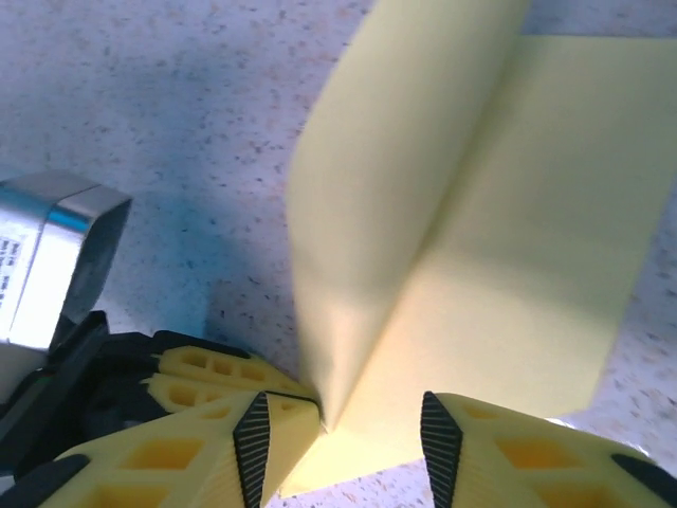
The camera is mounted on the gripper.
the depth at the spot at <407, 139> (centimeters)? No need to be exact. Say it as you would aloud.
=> Thirteen centimetres.
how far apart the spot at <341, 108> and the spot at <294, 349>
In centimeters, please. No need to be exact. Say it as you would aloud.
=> Ten centimetres.
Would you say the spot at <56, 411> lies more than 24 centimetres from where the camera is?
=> No.
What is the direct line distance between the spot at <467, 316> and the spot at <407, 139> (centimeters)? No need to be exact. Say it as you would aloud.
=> Six centimetres.
